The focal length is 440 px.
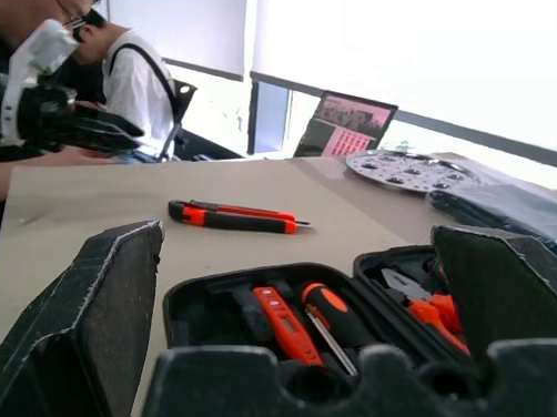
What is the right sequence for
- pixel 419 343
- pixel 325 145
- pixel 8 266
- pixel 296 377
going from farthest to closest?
1. pixel 325 145
2. pixel 8 266
3. pixel 419 343
4. pixel 296 377

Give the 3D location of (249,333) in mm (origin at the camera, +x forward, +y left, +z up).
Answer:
(283, 19, -81)

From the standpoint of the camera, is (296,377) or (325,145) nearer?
(296,377)

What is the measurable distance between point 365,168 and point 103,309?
669mm

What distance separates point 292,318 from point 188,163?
0.442 m

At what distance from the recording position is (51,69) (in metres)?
0.400

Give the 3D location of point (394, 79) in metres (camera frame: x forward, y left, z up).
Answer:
(1.108, -0.288, 0.322)

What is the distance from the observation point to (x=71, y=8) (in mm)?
795

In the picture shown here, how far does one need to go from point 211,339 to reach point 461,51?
909mm

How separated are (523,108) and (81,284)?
95.9 cm

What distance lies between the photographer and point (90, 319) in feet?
0.196

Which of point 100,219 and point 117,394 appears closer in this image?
point 117,394

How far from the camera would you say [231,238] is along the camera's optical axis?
1.459ft

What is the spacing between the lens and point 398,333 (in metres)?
0.277

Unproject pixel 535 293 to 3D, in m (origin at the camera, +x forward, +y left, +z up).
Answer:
(0.066, -0.039, -0.013)

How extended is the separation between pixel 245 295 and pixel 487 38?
0.852 m

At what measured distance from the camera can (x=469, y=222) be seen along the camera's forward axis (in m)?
0.523

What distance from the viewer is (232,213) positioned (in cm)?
46.9

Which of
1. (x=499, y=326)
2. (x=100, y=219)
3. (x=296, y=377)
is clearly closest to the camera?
(x=296, y=377)

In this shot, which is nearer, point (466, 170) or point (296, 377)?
point (296, 377)

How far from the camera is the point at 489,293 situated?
0.079 metres

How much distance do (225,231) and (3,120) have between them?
0.225m

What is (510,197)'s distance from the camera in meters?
0.581
